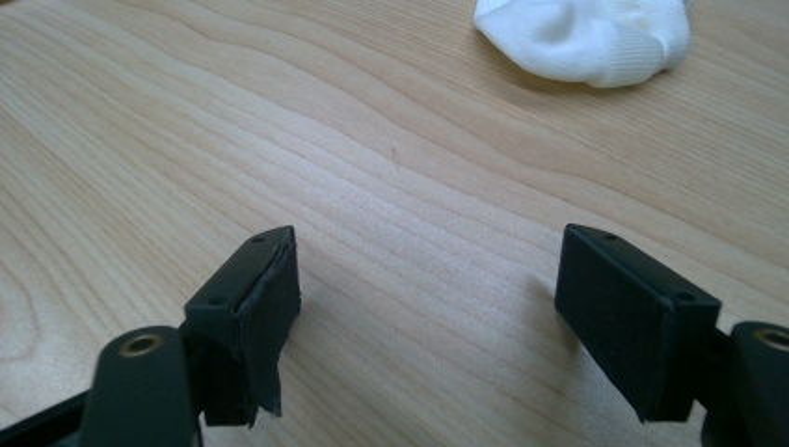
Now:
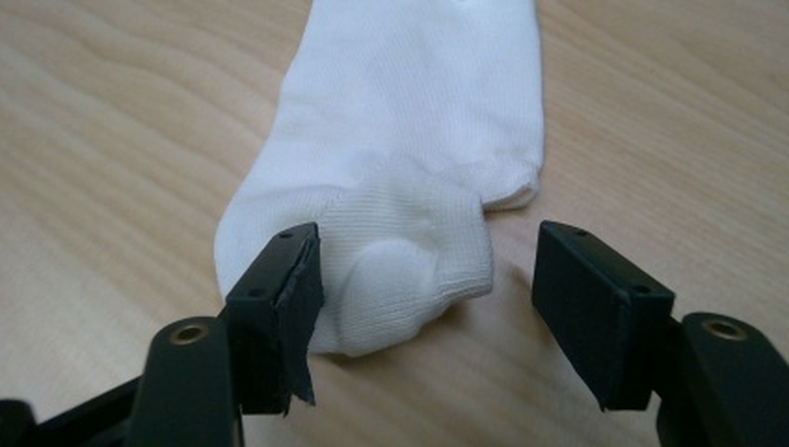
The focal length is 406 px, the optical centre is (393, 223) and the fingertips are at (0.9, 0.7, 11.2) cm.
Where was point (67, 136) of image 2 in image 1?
[184, 102]
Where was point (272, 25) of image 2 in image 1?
[361, 12]
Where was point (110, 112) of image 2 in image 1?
[222, 83]
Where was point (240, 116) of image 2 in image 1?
[346, 87]
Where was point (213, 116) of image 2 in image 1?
[319, 86]
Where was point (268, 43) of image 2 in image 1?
[361, 27]
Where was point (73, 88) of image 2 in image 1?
[184, 63]
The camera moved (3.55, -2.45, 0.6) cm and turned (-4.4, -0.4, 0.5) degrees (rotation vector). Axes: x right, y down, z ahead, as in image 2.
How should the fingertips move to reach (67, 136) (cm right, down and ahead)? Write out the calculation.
Same point in image 1: (184, 102)
Lens distortion: small
Without the rotation = (184, 102) rotated by (4.4, 0.4, -0.5) degrees = (181, 70)
Parallax in x = 181 - 67 = 114 px
Pixels from centre = 181 - 393 = -212 px
Depth = (focal length * move right - pixels from centre * move ahead) / parallax = (406 * 3.55 - (-212) * 0.6) / 114 = (1441.3 - (-127.2)) / 114 = 1568.5 / 114 = 13.8 cm
Right of the camera = (x - centre x) * depth / focal length = (67 - 393) * 13.8 / 406 = -11.1 cm
Down from the camera = (y - centre y) * depth / focal length = (136 - 223) * 13.8 / 406 = -3.0 cm
From the fingertips = (right, down, depth) - fingertips = (-11.1, -3.0, 13.8) - (0.9, 0.7, 11.2) = (-12.0, -3.7, 2.6) cm
Is that point where the fingertips would close? no
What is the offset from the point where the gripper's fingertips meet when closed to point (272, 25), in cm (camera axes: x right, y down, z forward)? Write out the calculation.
Same point in image 1: (361, 12)
Lens distortion: small
Without the rotation = (361, 12) rotated by (4.4, 0.4, -0.5) degrees = (360, -29)
Parallax in x = 360 - 272 = 88 px
Pixels from centre = 360 - 393 = -33 px
Depth = (focal length * move right - pixels from centre * move ahead) / parallax = (406 * 3.55 - (-33) * 0.6) / 88 = (1441.3 - (-19.8)) / 88 = 1461.1 / 88 = 16.6 cm
Right of the camera = (x - centre x) * depth / focal length = (272 - 393) * 16.6 / 406 = -4.9 cm
Down from the camera = (y - centre y) * depth / focal length = (25 - 223) * 16.6 / 406 = -8.1 cm
From the fingertips = (right, down, depth) - fingertips = (-4.9, -8.1, 16.6) - (0.9, 0.7, 11.2) = (-5.8, -8.8, 5.4) cm
Is that point where the fingertips would close? no
